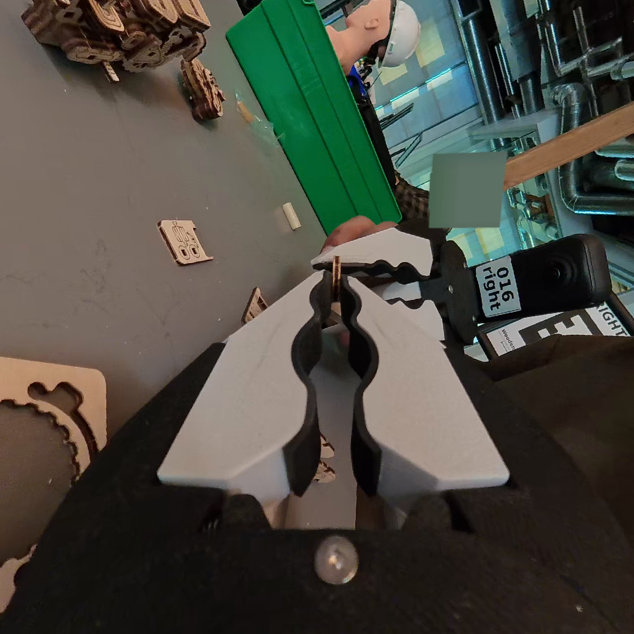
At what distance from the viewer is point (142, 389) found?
13.2cm

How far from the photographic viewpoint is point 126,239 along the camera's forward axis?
15.2 cm

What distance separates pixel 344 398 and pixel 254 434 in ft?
0.823

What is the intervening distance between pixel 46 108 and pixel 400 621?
183 mm

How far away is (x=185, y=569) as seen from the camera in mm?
51

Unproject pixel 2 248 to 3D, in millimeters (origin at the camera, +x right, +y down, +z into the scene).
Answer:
(-86, -19, 107)

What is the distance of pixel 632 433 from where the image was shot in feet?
0.838

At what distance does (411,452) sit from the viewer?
6.8cm

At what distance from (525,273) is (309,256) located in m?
0.211

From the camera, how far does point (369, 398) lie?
0.261ft

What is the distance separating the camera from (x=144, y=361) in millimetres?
138

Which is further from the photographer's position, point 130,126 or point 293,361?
point 130,126

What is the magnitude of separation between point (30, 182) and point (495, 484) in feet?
0.507

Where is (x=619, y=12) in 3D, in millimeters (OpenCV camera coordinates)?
(2563, -2567, 2868)

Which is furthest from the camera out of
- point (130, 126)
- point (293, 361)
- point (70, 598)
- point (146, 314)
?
point (130, 126)

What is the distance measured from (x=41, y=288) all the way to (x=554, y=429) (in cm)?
33.7

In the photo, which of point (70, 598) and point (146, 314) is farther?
point (146, 314)

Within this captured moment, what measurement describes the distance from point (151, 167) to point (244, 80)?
0.296 m

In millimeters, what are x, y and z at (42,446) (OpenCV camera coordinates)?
(-68, 32, 98)

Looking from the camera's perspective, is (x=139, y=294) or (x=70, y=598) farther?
(x=139, y=294)

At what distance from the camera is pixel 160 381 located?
0.141 meters

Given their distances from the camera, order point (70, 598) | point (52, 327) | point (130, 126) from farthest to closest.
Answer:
point (130, 126)
point (52, 327)
point (70, 598)

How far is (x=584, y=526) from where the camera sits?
0.182 ft
